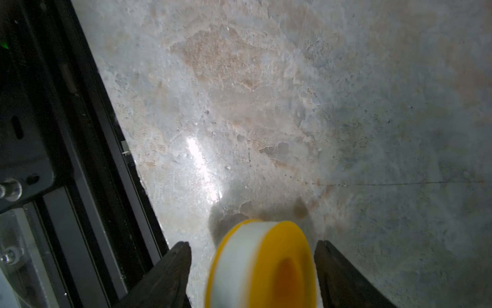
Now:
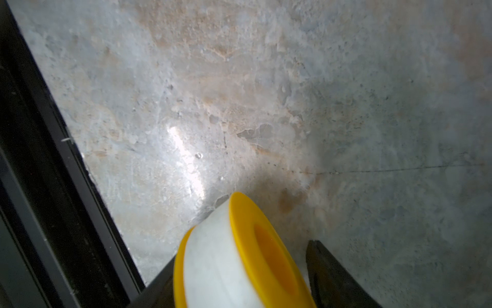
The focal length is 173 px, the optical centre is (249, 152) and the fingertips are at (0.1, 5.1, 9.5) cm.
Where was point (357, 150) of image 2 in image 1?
[363, 166]
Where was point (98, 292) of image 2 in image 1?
[138, 278]
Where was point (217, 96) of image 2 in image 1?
[244, 120]
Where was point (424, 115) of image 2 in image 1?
[424, 136]
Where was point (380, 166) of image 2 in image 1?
[384, 180]
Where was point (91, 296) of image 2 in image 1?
[134, 282]
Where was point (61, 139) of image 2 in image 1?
[120, 152]
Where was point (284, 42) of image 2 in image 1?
[299, 76]
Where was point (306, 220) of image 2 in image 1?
[317, 225]
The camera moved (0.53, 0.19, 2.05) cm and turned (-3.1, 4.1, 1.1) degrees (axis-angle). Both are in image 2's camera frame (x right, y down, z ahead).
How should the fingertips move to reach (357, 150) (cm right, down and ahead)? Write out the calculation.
Same point in image 1: (363, 166)
Lens distortion: small
Corrected for the turn = (363, 166) rotated by (3.1, -4.1, -1.1) degrees = (346, 154)
Shift in x = 346 - 357 = -11 px
Pixels from centre = 346 - 249 = 97 px
Depth = (focal length * move right - pixels from centre * move ahead) / shift = (173 * 0.53 - 97 * 2.05) / (-11) = (91.69 - 198.85) / (-11) = -107.16 / (-11) = 9.7 cm
Right of the camera = (x - centre x) * depth / focal length = (357 - 249) * 9.7 / 173 = 6.1 cm
Down from the camera = (y - centre y) * depth / focal length = (150 - 152) * 9.7 / 173 = -0.1 cm
Offset = (right, down, depth) - fingertips = (6.1, -0.1, 9.7) - (0.1, 5.1, 9.5) = (6.0, -5.2, 0.2) cm
If I closed now, would that point be between the fingertips? no
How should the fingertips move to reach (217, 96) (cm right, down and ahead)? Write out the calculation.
Same point in image 1: (244, 120)
Lens distortion: small
Corrected for the turn = (244, 120) rotated by (3.1, -4.1, -1.1) degrees = (231, 110)
Shift in x = 231 - 217 = 14 px
Pixels from centre = 231 - 249 = -18 px
Depth = (focal length * move right - pixels from centre * move ahead) / shift = (173 * 0.53 - (-18) * 2.05) / 14 = (91.69 - (-36.9)) / 14 = 128.59 / 14 = 9.2 cm
Right of the camera ≈ -1.7 cm
Down from the camera ≈ -2.7 cm
Offset = (right, down, depth) - fingertips = (-1.7, -2.7, 9.2) - (0.1, 5.1, 9.5) = (-1.8, -7.8, -0.3) cm
If I closed now, would that point be between the fingertips? no
